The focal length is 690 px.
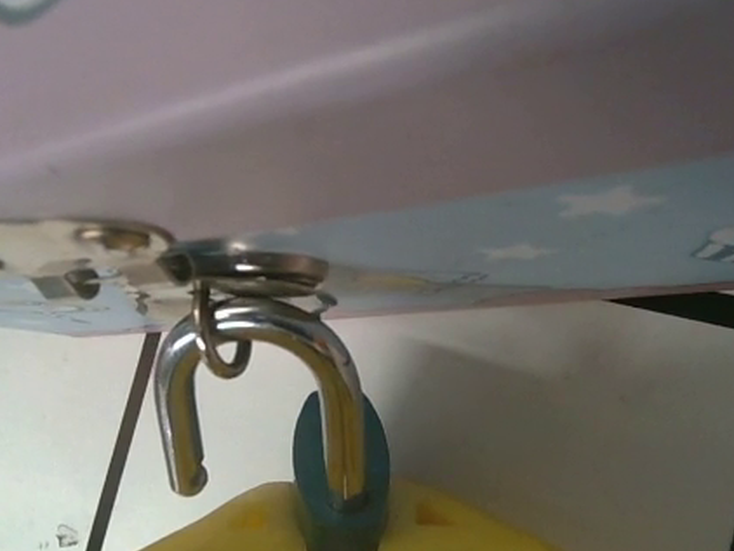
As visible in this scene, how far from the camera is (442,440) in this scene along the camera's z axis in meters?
0.099

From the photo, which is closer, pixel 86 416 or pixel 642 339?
pixel 642 339

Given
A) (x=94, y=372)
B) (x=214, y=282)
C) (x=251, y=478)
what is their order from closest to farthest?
1. (x=214, y=282)
2. (x=251, y=478)
3. (x=94, y=372)

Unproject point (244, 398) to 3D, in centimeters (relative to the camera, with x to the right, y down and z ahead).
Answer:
(-2.1, 2.1, 11.7)

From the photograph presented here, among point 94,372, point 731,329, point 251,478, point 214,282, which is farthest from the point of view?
point 94,372

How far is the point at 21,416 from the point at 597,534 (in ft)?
0.385

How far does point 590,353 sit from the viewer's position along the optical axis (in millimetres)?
92

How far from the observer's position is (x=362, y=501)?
0.261 feet

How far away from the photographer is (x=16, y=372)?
146mm

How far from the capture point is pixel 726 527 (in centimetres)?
8.1

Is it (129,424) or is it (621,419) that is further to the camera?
(129,424)

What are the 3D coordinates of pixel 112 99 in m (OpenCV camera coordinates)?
(-0.012, -0.008, 0.032)

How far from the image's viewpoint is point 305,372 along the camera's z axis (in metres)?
0.113

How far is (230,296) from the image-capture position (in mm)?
67

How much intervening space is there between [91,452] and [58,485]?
0.011 meters

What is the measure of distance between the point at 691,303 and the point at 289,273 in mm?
53

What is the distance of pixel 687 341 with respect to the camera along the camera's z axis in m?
0.086

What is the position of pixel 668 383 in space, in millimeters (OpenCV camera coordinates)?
(37, 13, 87)

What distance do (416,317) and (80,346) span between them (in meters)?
0.075

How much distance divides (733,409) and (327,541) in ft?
0.164

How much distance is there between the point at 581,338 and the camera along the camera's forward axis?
0.092 meters

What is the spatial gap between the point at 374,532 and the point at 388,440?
0.090ft

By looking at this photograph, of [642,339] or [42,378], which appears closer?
[642,339]
